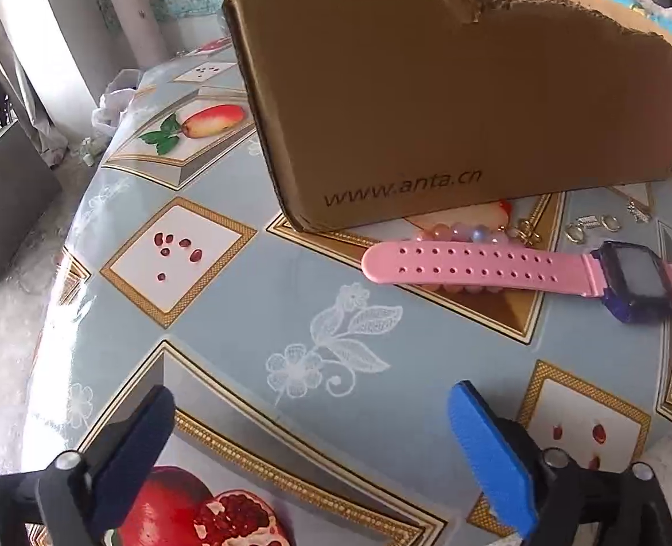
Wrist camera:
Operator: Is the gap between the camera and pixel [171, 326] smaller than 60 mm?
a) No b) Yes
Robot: a
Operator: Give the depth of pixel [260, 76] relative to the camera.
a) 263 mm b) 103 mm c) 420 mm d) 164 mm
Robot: b
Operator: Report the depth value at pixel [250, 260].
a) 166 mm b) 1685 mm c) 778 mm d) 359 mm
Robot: a
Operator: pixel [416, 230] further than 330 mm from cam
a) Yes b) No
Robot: b
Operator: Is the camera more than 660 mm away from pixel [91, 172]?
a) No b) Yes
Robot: b
